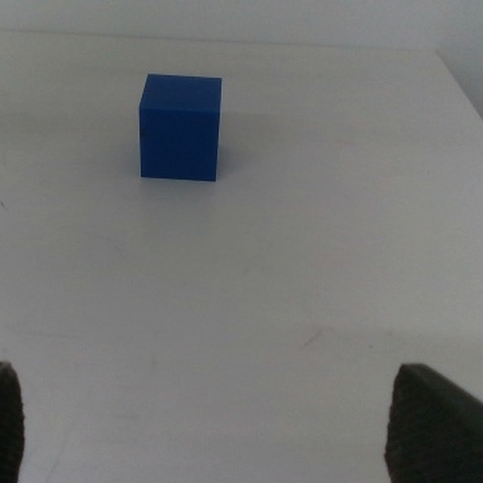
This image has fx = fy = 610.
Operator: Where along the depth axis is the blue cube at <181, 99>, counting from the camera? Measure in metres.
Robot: I'd estimate 0.392 m.
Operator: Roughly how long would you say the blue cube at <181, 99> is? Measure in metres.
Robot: I make the blue cube at <181, 99> about 0.071 m.
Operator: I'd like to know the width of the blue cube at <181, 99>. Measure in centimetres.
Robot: It's about 4.9 cm across.
